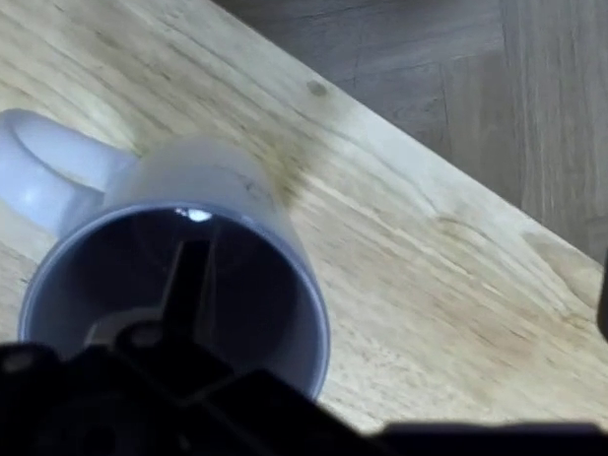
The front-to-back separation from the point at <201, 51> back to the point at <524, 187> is 0.76 m.
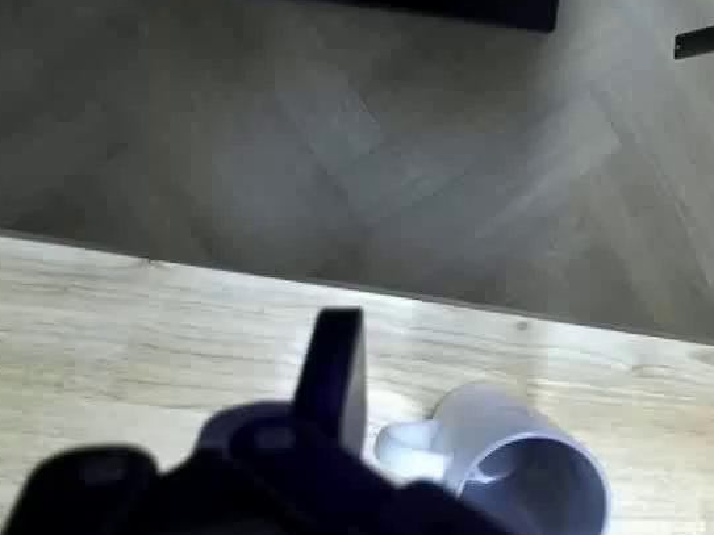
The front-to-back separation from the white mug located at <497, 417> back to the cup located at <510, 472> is 0.08 m.
